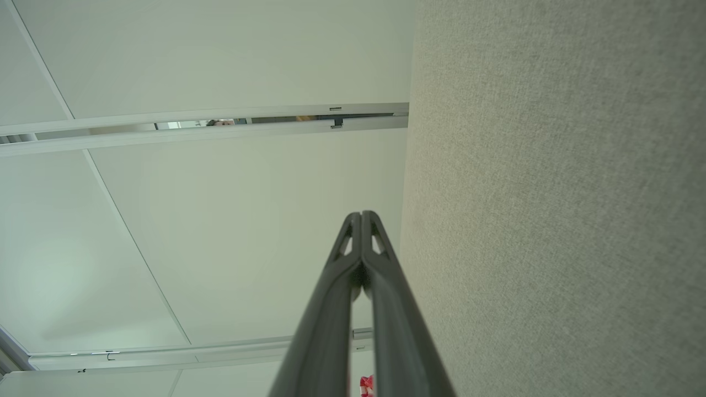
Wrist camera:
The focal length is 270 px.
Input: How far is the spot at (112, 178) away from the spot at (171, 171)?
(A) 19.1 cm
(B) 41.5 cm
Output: (A) 19.1 cm
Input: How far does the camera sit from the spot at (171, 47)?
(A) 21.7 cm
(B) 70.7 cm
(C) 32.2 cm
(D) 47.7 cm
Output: (B) 70.7 cm
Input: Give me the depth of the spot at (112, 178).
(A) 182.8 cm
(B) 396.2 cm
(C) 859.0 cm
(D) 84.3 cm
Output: (D) 84.3 cm
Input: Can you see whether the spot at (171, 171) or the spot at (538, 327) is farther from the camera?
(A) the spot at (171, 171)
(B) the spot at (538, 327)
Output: (A) the spot at (171, 171)
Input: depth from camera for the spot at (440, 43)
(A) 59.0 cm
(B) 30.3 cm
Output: (B) 30.3 cm
